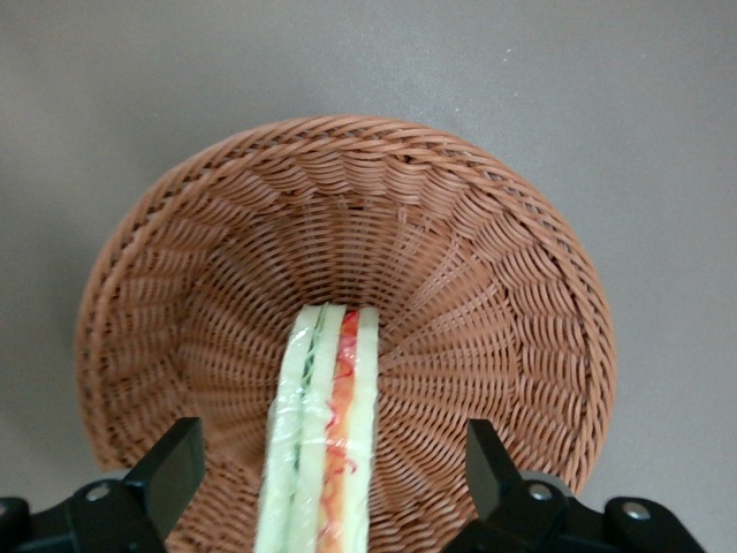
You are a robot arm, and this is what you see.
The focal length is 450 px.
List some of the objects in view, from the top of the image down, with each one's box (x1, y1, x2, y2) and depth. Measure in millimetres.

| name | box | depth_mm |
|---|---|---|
| brown wicker basket | [76, 116, 615, 553] | 275 |
| wrapped sandwich | [254, 305, 378, 553] | 204 |

